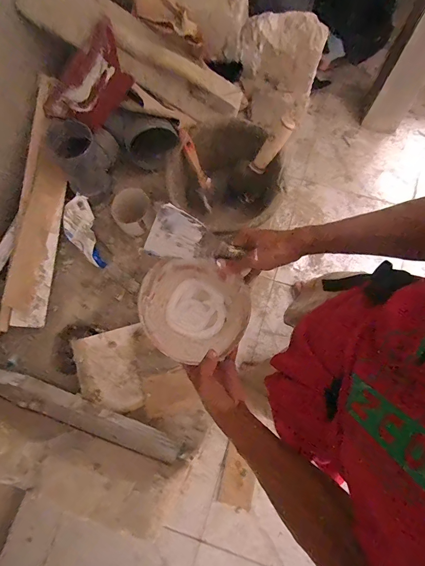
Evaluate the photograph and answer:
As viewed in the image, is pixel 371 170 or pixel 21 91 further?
pixel 371 170

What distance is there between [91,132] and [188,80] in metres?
0.248

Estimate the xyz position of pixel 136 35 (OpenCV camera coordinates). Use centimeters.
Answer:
(-16.3, -53.1, 70.2)

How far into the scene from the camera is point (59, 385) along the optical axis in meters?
0.684

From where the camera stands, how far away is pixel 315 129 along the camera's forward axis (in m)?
1.618

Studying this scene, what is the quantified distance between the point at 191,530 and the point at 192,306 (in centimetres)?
104.6

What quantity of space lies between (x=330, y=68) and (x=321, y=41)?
1.004 metres

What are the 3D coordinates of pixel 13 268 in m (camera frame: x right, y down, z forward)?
(-0.417, -0.031, 0.688)

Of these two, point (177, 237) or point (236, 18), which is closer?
point (177, 237)

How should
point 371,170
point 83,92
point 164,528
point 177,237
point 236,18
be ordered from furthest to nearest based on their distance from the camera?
point 371,170, point 164,528, point 236,18, point 83,92, point 177,237

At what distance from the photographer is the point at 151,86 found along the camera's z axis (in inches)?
29.42

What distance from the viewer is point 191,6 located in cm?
78.0

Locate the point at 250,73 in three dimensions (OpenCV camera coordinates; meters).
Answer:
(0.100, -0.548, 0.859)

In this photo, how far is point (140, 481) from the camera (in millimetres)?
502

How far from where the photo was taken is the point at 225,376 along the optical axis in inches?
22.04

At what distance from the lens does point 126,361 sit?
697 millimetres

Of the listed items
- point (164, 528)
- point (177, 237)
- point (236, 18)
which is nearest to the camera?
point (177, 237)

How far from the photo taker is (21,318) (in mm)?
700

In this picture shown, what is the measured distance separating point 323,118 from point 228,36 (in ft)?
3.369

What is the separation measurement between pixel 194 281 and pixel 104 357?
0.858ft

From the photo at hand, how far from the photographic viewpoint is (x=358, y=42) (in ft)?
4.875

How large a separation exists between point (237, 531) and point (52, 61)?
1.541 metres

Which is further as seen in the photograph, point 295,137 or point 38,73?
point 295,137
